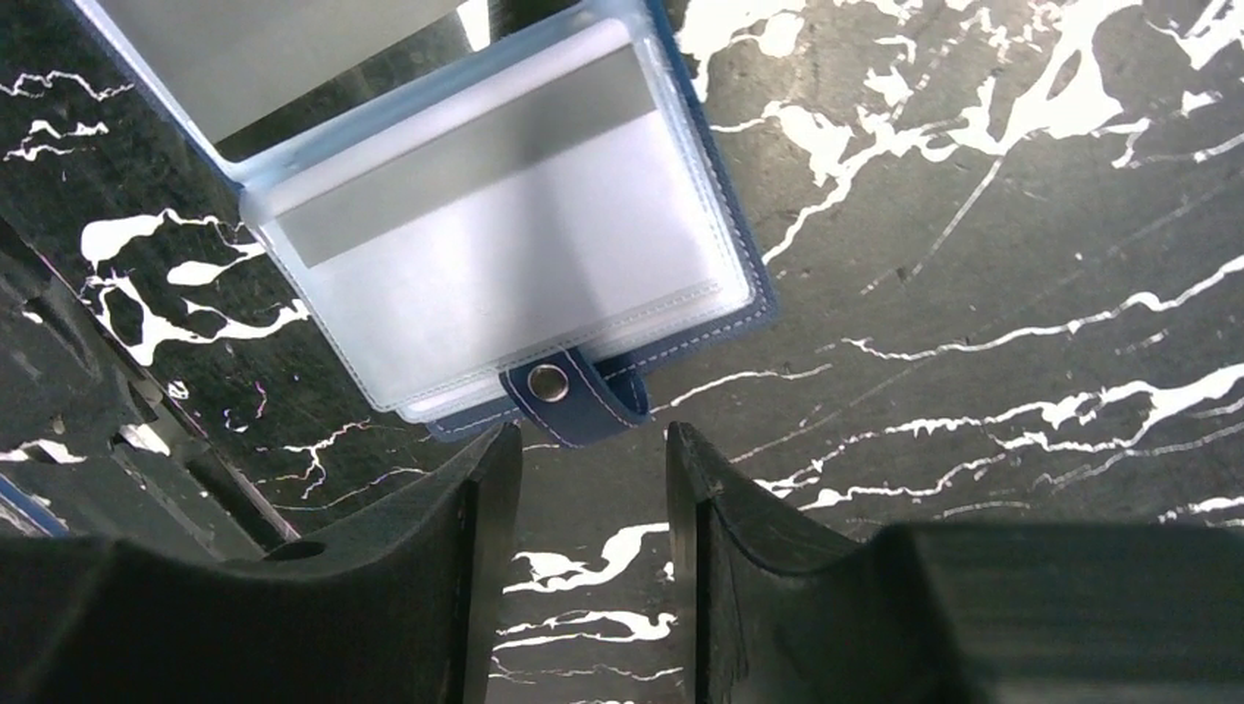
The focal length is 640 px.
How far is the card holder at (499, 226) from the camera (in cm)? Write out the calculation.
Physical size: about 9.0 cm
Edges: (432, 74), (571, 444)
Size in the image = sqrt((571 - 432)^2 + (444 - 74)^2) = 395 px
Distance = focal length * physical size / size in the image = 640 * 9.0 / 395 = 14.6 cm
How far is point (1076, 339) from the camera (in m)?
0.165
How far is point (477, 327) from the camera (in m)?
0.145
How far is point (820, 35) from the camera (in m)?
0.126
